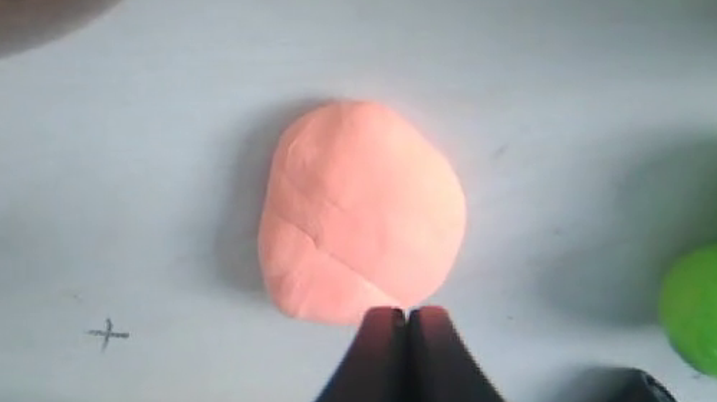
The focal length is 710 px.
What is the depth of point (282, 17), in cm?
15.9
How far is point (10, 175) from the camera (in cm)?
17.2
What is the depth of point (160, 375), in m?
0.19
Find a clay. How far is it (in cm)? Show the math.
Position in the image: (362, 230)
Opposite edges: (344, 323), (386, 106)
Apparent size = √((386 − 344)² + (323 − 106)²) = 221 px
Actual size ≈ 5.2 cm
Distance = focal length × actual size / apparent size = 710 × 5.2 / 221 = 16.7 cm
